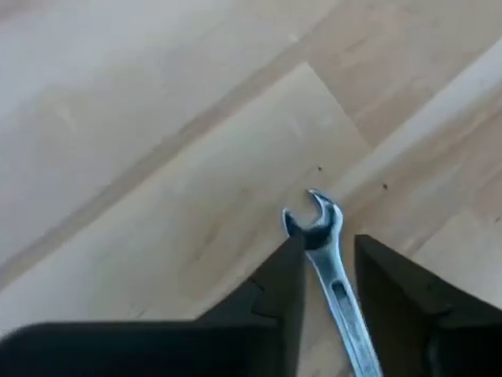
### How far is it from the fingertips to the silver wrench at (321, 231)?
Roughly 1.4 cm.

